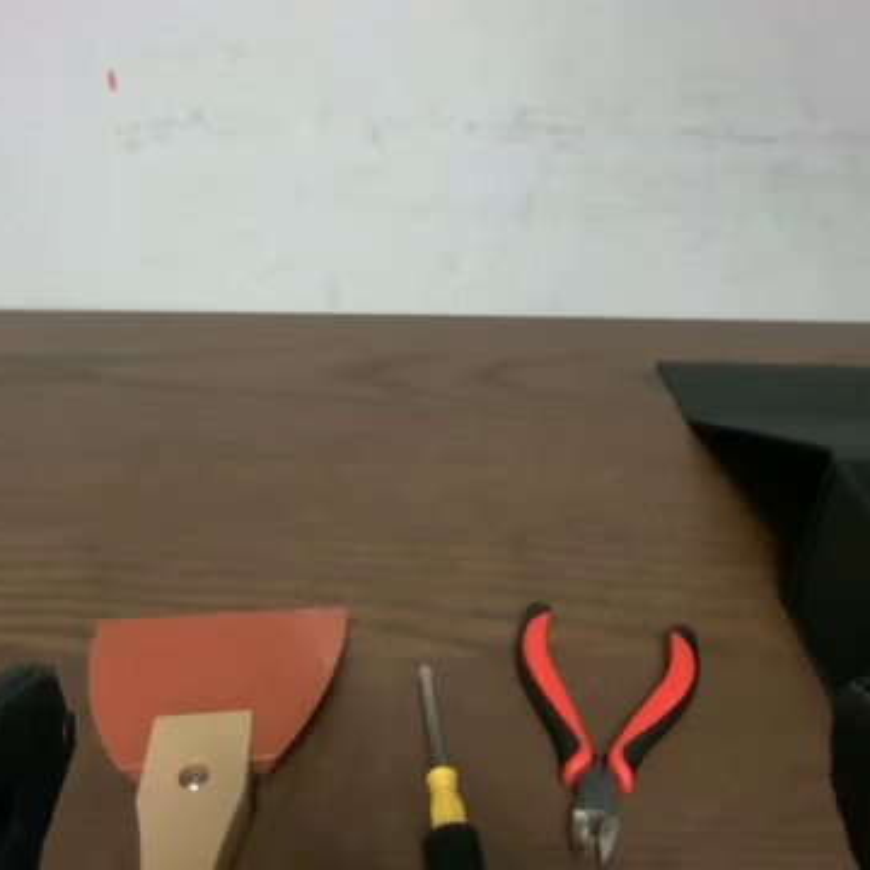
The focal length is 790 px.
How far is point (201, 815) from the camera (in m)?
0.243
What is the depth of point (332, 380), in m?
0.535
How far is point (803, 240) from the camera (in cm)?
63.9
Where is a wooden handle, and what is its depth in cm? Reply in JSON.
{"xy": [194, 781], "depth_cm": 25.7}
